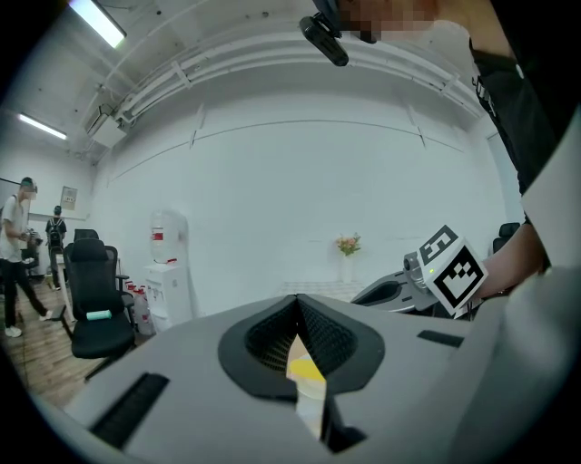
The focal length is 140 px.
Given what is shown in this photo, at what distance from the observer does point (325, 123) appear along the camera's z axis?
41.16 inches

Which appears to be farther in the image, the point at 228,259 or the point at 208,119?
the point at 208,119

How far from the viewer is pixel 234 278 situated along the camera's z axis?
103.8 cm

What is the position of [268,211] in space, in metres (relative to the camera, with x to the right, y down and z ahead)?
(-0.186, -0.143, 1.042)

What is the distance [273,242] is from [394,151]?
53.38 inches

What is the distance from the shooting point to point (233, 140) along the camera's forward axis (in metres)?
1.098

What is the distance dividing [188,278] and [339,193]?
59.76 inches

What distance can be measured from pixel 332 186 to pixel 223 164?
96.6 centimetres

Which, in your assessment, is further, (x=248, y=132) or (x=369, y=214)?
(x=248, y=132)

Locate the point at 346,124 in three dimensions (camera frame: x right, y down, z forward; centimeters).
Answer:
(49.6, -97.5, 103.2)

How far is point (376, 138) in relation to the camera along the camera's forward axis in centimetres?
100.8

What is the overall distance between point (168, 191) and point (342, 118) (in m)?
1.900

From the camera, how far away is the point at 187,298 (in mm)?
1006

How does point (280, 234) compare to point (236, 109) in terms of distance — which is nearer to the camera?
point (280, 234)

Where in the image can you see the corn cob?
[308,369]

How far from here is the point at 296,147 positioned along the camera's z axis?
105.1 centimetres

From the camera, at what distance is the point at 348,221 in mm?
996

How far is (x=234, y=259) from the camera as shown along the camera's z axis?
1045 millimetres
